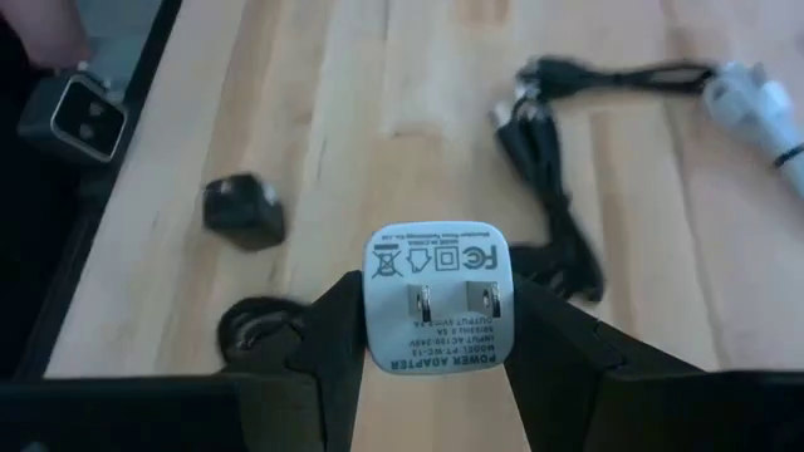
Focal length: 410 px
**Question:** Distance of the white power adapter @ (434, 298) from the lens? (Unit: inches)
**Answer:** 3.4in.

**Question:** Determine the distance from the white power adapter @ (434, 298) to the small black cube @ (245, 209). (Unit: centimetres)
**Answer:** 15.8cm.

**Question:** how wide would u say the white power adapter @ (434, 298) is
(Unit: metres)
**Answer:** 0.032m.

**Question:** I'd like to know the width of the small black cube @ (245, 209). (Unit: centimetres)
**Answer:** 4.6cm.

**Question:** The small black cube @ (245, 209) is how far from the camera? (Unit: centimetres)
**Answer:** 21.5cm.

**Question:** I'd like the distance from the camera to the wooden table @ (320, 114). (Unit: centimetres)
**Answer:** 27.9cm.

